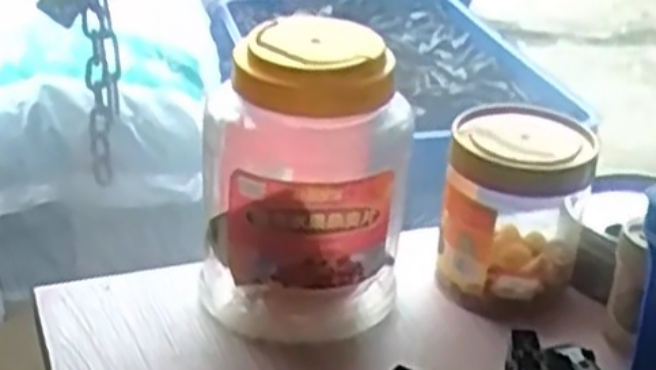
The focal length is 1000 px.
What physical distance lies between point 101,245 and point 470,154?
673 mm

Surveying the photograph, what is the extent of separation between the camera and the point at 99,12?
1.011 meters

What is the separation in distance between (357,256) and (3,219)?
0.625 m

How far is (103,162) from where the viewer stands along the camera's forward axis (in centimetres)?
107.9

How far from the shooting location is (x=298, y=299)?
0.572 m

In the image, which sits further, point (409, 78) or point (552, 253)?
point (409, 78)

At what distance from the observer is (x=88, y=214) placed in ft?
3.616

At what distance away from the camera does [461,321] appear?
0.616 metres

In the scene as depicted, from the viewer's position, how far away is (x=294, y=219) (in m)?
0.534

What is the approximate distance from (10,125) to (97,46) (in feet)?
0.479

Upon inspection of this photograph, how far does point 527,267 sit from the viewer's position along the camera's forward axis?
0.609m

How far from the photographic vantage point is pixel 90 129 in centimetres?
106.6

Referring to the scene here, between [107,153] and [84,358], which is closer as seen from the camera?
[84,358]

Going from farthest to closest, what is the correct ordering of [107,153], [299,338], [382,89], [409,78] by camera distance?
1. [409,78]
2. [107,153]
3. [299,338]
4. [382,89]

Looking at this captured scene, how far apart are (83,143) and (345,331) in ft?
1.981

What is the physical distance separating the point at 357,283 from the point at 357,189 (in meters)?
0.065

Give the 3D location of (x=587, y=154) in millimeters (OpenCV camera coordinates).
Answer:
(152, -18, 588)

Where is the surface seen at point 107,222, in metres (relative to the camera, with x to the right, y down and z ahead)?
(-0.248, 0.042, 1.123)

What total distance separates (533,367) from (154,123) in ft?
2.290

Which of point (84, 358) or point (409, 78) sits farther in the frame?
point (409, 78)

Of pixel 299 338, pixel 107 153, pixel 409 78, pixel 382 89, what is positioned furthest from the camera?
pixel 409 78

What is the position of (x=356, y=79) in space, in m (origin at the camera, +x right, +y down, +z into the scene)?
(0.015, -0.054, 0.517)

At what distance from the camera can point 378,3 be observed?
5.832 ft
